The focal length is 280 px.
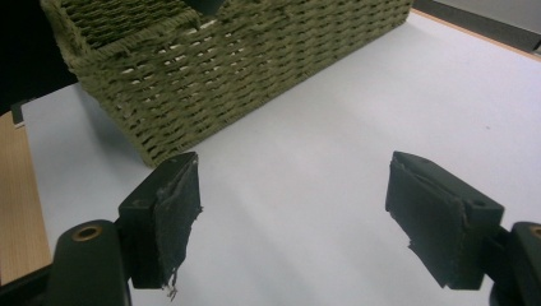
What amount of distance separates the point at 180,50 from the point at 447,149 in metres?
0.242

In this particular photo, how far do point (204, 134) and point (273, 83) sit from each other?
0.288ft

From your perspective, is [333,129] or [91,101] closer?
[333,129]

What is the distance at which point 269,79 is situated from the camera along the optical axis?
0.280 meters

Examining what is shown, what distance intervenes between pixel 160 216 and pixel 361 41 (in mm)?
340

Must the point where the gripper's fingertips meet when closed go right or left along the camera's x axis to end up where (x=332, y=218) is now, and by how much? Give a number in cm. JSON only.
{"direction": "right", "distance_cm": 4.1}

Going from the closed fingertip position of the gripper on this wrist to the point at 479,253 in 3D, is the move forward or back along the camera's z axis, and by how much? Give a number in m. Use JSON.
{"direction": "back", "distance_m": 0.046}

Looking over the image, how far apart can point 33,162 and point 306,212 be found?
284 mm

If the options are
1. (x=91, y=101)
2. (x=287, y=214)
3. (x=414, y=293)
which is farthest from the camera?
(x=91, y=101)

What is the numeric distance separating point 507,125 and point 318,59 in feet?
0.635

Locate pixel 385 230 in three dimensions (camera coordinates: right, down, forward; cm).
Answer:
(8.8, 5.9, 21.1)

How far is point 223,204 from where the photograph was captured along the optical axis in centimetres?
23.5

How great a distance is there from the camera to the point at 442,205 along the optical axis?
71mm

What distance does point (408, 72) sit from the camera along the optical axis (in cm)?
31.6

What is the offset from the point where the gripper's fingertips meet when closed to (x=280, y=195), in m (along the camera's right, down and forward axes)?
(0.000, 0.030, 0.124)

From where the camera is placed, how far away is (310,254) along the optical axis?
0.672 feet

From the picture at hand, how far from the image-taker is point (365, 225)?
0.215 m

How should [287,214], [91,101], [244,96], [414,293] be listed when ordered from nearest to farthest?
[414,293] → [287,214] → [244,96] → [91,101]

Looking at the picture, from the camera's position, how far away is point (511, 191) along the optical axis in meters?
0.220

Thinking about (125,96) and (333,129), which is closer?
(125,96)

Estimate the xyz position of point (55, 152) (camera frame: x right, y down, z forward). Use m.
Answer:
(-0.227, 0.000, 0.291)

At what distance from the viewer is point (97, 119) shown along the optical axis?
1.036ft

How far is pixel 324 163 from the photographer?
0.825ft

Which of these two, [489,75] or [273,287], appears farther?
[489,75]

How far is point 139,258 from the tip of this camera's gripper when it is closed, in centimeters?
6.4

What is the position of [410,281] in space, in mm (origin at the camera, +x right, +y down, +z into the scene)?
(96, 88, 188)

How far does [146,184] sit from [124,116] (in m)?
0.160
